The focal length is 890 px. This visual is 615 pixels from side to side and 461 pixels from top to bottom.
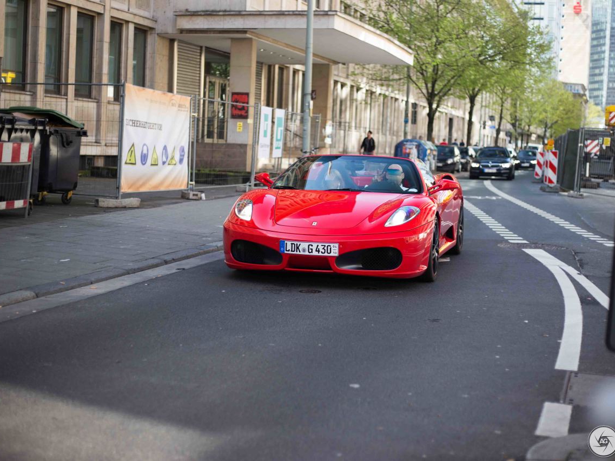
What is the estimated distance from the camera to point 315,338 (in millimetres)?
5930

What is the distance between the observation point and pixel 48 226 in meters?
11.5

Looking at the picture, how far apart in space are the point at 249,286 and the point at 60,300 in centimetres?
173

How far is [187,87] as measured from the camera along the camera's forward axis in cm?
3149

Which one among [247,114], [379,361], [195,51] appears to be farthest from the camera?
[195,51]

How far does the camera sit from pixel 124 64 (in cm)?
2706

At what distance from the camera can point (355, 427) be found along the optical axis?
4.02 meters

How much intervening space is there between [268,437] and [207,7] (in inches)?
1063

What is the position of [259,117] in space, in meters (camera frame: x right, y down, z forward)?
(-1.12, -2.64, 20.82)

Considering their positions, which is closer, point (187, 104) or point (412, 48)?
point (187, 104)

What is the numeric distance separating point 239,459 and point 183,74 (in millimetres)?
28430

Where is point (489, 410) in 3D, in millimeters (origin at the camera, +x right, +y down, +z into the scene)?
(889, 881, 4346)

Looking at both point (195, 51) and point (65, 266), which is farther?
point (195, 51)

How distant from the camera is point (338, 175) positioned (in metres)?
9.36

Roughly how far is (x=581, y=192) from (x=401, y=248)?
22790mm

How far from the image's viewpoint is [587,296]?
7984 mm

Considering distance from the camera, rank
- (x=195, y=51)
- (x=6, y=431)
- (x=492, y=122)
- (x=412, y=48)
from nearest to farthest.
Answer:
1. (x=6, y=431)
2. (x=195, y=51)
3. (x=412, y=48)
4. (x=492, y=122)

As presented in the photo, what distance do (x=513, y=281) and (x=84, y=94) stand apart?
14.7 metres

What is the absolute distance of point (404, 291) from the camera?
809 cm

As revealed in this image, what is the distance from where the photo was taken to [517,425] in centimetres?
410

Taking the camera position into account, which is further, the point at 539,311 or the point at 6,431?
the point at 539,311

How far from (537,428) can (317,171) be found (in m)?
5.71

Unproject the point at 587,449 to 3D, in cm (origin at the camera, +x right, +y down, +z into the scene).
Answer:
(116, 91, 368)
